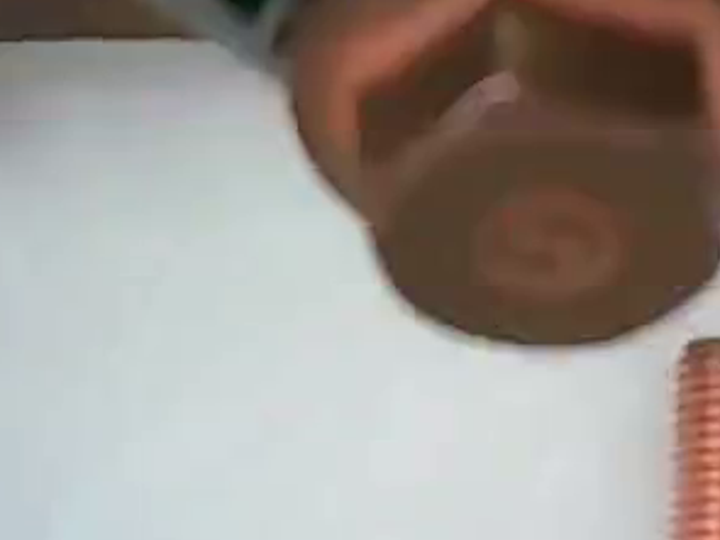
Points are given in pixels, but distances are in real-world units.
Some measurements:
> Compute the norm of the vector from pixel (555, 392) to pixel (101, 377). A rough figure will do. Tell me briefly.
Best guess: 9 centimetres.
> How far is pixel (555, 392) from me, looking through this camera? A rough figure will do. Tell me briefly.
23 centimetres from the camera.
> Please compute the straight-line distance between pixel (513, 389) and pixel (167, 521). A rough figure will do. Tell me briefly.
Close to 8 centimetres.
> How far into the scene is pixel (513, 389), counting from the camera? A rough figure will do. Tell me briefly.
It's roughly 23 centimetres from the lens.
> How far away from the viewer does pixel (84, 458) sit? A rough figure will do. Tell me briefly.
Somewhere near 22 centimetres.
